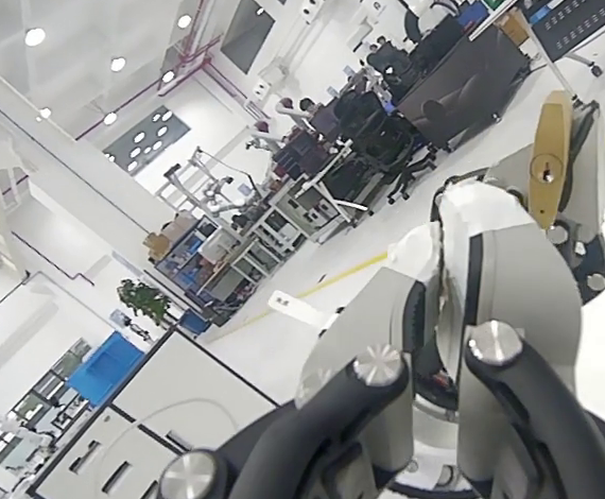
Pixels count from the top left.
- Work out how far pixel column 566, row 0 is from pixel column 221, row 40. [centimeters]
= 514
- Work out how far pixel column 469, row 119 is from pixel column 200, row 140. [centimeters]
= 378
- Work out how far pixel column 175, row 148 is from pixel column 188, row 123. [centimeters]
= 37
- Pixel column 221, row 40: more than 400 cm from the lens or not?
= Yes
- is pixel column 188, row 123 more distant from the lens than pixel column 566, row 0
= Yes
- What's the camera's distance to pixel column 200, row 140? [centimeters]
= 671
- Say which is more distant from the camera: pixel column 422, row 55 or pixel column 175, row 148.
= pixel column 175, row 148
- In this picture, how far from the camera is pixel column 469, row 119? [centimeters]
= 403
